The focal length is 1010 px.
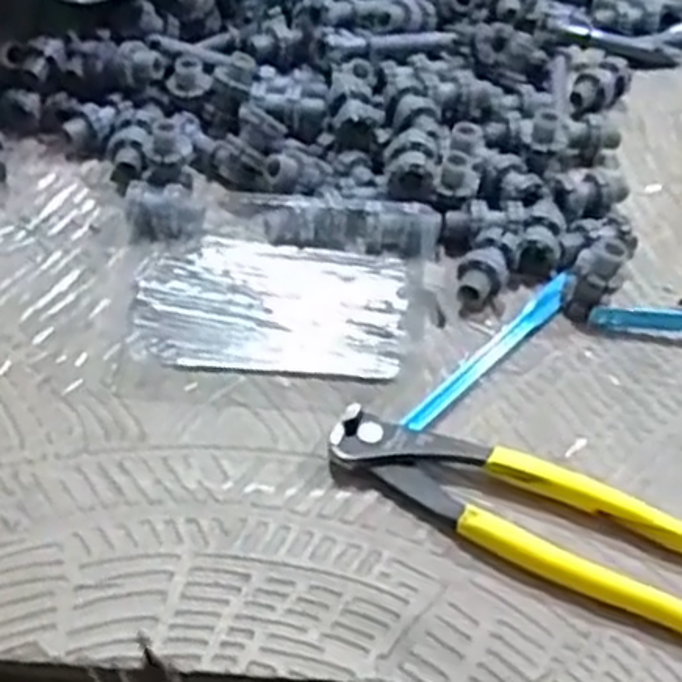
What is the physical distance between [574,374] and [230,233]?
0.591 ft

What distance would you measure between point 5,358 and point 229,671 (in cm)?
17.9

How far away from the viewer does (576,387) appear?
45.4 cm

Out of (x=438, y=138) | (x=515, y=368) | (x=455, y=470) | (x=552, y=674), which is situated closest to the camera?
(x=552, y=674)

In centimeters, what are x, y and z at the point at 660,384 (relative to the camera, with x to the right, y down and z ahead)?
(14.4, 1.9, 45.7)

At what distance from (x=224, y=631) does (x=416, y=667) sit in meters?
0.07

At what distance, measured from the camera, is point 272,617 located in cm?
37.1

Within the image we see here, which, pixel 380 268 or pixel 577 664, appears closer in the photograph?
pixel 577 664

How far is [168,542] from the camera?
0.39 meters

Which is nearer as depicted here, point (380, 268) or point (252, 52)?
point (380, 268)

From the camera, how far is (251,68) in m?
0.55

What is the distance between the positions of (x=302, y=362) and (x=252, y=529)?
8.7 cm

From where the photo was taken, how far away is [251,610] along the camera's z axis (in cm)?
37.2

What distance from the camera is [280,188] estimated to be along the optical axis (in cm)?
49.9

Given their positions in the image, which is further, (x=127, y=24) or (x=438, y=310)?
(x=127, y=24)

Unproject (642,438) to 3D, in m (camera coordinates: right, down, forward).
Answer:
(0.130, 0.042, 0.436)

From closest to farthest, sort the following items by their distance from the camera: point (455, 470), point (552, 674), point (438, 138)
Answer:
point (552, 674), point (455, 470), point (438, 138)

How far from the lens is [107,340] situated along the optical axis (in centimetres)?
45.5

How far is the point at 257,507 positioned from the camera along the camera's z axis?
40.3 centimetres

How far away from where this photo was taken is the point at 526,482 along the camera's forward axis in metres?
0.41

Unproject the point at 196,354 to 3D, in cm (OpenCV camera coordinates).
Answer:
(-6.5, 0.6, 45.0)

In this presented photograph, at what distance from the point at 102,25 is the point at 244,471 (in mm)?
280

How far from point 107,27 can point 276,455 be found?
276mm
